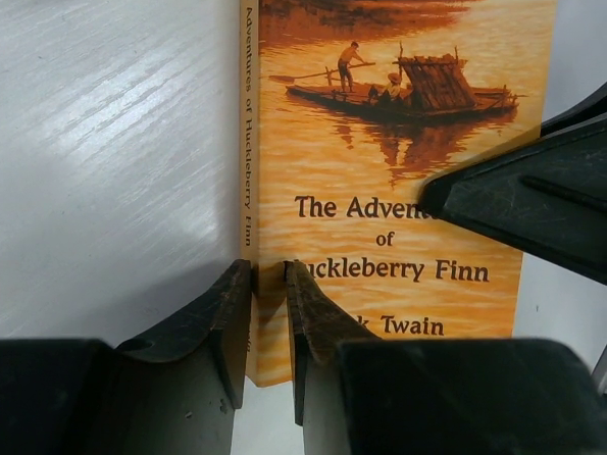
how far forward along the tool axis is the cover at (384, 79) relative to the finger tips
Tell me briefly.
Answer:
5.0cm along the approach axis.
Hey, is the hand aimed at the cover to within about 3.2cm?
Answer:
No
